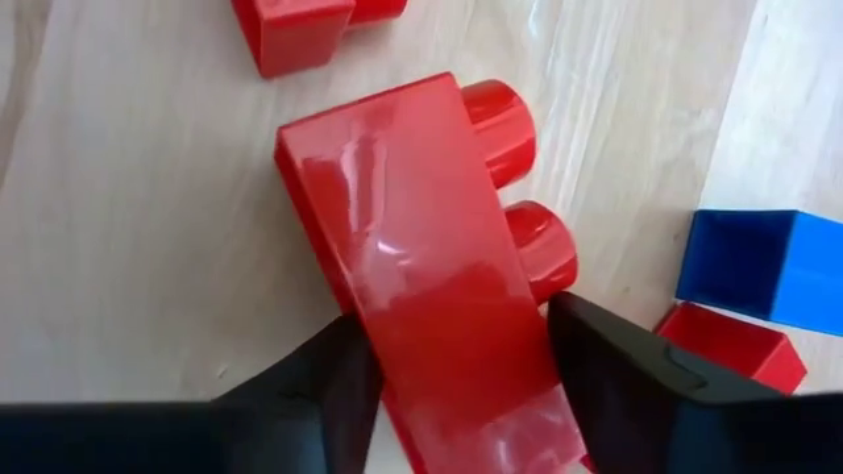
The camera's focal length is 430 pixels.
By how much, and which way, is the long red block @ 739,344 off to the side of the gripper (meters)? 0.078m right
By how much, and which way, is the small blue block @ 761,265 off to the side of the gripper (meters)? 0.086m right
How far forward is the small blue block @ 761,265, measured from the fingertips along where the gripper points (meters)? ~0.016m
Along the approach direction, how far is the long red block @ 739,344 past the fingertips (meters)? ~0.005m
